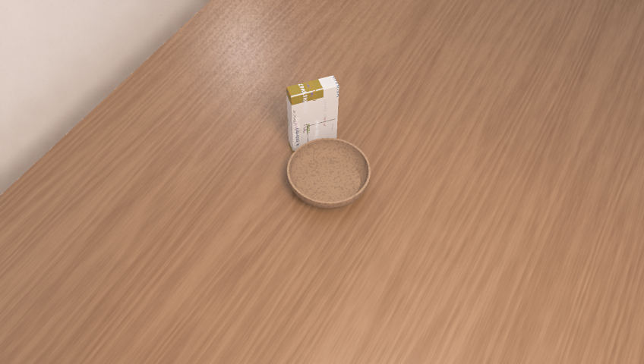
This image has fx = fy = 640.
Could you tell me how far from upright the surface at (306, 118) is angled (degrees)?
0 deg
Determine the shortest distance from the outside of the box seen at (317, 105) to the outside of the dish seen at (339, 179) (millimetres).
4 millimetres
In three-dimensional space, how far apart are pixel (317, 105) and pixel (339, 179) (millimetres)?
121 millimetres
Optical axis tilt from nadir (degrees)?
37 deg
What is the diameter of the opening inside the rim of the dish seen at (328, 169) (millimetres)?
119 millimetres
